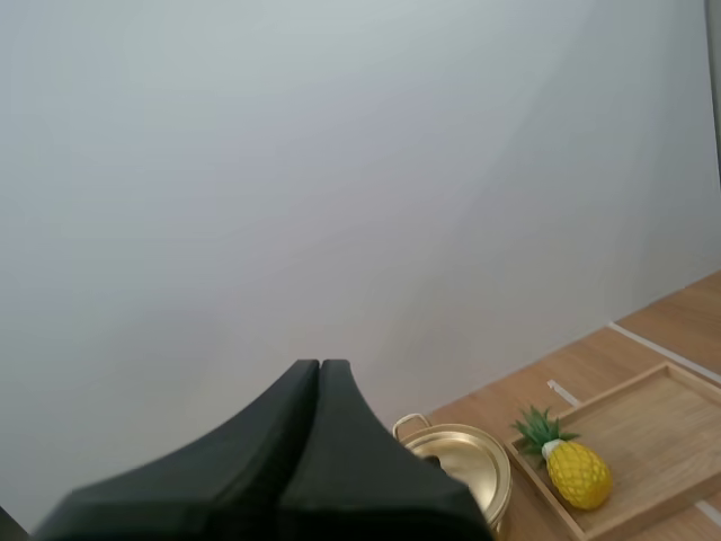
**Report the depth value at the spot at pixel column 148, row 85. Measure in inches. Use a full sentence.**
The spot at pixel column 148, row 85 is at a depth of 19.7 in.

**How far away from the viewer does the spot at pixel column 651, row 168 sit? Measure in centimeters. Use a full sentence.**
The depth of the spot at pixel column 651, row 168 is 70.4 cm.

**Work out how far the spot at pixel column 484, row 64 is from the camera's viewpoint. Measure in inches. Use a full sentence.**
From the lens, the spot at pixel column 484, row 64 is about 23.4 in away.

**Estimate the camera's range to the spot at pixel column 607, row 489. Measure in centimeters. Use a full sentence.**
Seen from the camera, the spot at pixel column 607, row 489 lies at a depth of 45.9 cm.

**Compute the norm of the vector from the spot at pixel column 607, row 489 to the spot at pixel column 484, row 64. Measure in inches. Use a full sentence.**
Going straight from the spot at pixel column 607, row 489 to the spot at pixel column 484, row 64 covers 21.1 in.

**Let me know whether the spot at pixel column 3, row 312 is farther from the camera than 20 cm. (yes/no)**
Yes

